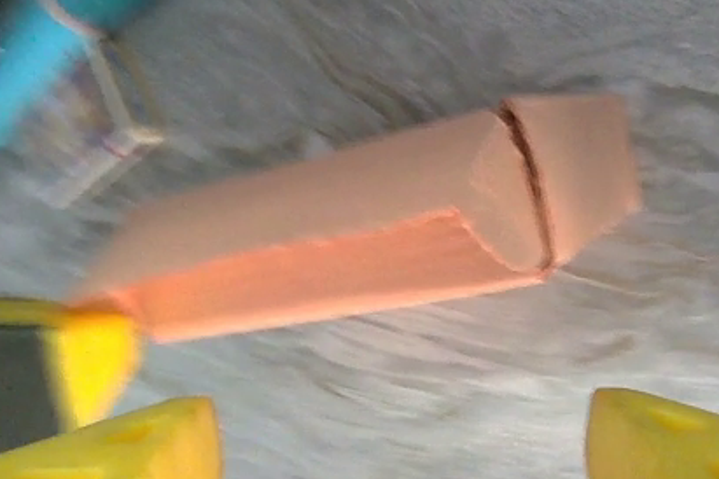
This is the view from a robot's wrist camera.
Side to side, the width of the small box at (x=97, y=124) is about 0.058m.
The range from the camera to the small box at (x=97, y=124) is 0.361m.
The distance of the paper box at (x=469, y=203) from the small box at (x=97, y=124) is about 0.286m.
